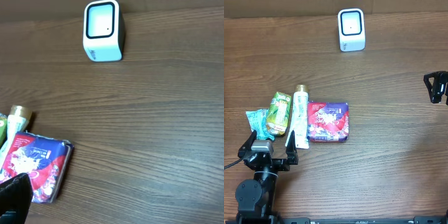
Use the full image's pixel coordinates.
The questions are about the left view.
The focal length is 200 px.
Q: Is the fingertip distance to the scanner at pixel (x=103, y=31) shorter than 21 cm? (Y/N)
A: N
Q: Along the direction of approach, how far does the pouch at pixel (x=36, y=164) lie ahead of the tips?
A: 24.3 cm along the approach axis.
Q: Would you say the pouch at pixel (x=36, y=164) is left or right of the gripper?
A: My answer: left.
